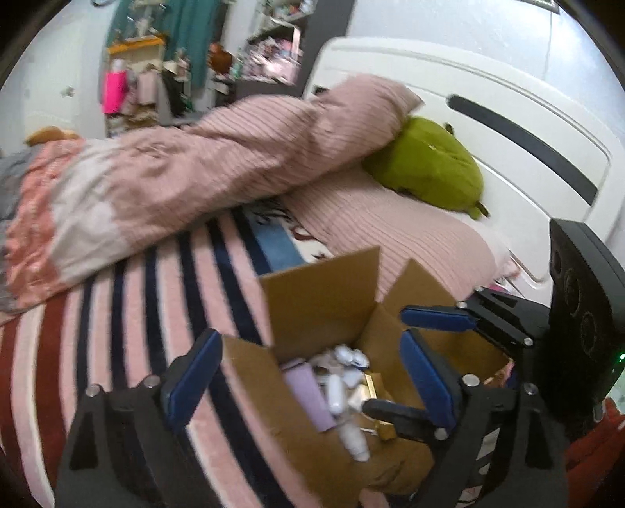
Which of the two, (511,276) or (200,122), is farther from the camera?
(511,276)

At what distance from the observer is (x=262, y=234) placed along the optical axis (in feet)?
1.586

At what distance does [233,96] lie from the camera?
108.1 cm

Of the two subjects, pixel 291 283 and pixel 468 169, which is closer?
pixel 291 283

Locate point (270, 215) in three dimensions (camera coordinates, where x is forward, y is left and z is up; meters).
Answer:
(0.536, 0.094, 0.113)

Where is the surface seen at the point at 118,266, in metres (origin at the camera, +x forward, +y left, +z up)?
(0.343, 0.365, -0.004)

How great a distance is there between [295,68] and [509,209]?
4.193 ft

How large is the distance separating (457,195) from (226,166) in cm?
50.4

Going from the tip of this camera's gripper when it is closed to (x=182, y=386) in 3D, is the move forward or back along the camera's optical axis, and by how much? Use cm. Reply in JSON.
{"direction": "back", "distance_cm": 6.0}

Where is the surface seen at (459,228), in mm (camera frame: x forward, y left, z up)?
(448, -324, 79)

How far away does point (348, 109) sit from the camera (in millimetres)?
421

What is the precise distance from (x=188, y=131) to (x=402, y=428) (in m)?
0.558

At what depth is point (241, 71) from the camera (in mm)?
1109

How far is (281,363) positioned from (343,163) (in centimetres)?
43.4

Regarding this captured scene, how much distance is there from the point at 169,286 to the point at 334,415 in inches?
12.39

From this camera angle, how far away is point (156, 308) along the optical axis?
30.9cm

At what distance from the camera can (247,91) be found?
101.3 centimetres

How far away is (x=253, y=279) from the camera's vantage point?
15.51 inches

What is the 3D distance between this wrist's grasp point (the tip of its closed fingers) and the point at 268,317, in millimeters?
70

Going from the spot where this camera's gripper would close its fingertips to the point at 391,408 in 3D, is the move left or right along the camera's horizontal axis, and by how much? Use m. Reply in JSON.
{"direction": "right", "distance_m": 0.044}

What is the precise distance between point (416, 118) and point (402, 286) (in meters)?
0.551

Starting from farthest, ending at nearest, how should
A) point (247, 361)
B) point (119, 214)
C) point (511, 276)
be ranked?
point (511, 276) → point (119, 214) → point (247, 361)

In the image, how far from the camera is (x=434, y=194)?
0.507 metres

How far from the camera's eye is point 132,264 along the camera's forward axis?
35.7 centimetres

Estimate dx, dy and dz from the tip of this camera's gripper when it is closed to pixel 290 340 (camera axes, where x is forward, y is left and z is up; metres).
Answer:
(0.088, 0.019, -0.037)

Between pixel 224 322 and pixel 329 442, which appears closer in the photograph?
pixel 329 442

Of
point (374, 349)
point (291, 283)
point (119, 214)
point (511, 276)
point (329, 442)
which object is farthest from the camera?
point (511, 276)
